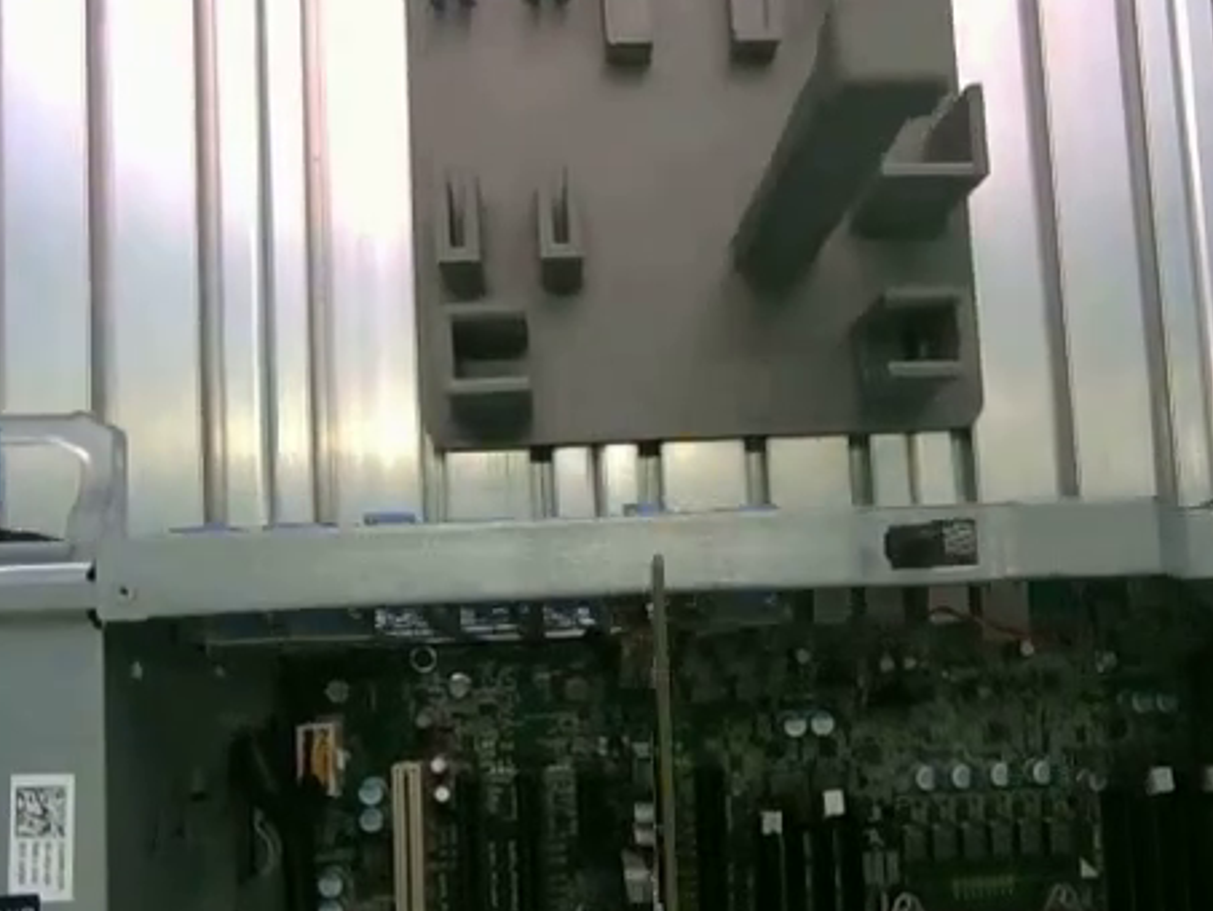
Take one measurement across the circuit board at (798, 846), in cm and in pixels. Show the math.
Actual size ≈ 27.3 cm
Edges: (314, 846), (1101, 846)
Size in the image = 1101 − 314 = 787 px
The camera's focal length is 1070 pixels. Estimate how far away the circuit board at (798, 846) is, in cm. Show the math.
Depth = focal length × actual size ÷ size in the image = 1070 × 27.3 ÷ 787 = 37.1 cm
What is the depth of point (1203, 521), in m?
0.241
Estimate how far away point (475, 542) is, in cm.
21.6
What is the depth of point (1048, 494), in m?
0.399
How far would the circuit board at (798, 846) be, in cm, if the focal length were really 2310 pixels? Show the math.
Depth = focal length × actual size ÷ size in the image = 2310 × 27.3 ÷ 787 = 80.1 cm
